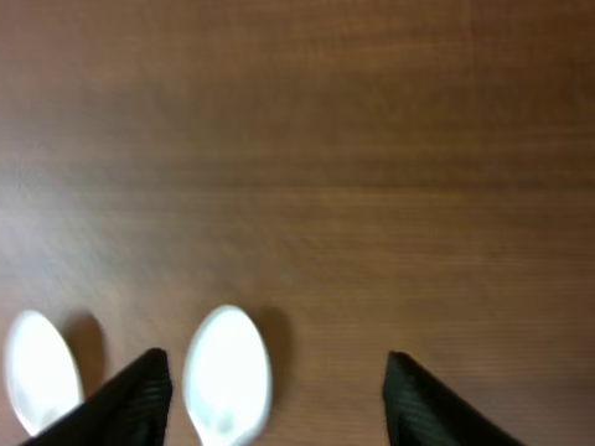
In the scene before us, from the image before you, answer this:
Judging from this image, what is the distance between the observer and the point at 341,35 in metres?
0.20

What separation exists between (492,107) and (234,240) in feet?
0.45

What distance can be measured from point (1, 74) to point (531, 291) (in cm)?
29.9

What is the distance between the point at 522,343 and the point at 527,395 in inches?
0.86

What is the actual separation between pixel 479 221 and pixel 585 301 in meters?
0.06

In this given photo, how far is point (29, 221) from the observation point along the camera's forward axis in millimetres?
208

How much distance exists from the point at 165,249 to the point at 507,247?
6.35 inches

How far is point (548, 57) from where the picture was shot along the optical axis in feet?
0.63

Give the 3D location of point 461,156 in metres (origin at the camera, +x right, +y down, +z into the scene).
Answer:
(0.077, -0.031, 0.191)

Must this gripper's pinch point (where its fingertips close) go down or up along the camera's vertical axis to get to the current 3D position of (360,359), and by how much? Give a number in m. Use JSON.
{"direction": "down", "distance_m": 0.028}

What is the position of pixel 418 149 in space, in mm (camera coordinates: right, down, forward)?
(57, -35, 194)

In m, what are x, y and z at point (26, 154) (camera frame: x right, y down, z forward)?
(-0.149, -0.038, 0.213)

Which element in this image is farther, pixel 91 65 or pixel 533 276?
pixel 91 65

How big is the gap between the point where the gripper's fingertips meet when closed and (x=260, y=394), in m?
0.09

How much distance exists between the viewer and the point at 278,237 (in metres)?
0.20

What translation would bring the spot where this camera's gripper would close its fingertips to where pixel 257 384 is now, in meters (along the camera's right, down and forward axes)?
(-0.013, 0.037, 0.081)

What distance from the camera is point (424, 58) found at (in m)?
0.20

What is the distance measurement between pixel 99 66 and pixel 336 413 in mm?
216

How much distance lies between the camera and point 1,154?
0.21m

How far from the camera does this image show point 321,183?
0.642 ft

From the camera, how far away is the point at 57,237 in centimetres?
20.5

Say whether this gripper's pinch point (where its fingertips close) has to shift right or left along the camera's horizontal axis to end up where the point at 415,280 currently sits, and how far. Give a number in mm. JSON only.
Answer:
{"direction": "right", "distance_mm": 59}

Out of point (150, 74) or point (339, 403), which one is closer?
point (339, 403)

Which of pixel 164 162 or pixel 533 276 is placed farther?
pixel 164 162

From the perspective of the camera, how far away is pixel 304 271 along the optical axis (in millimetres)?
192
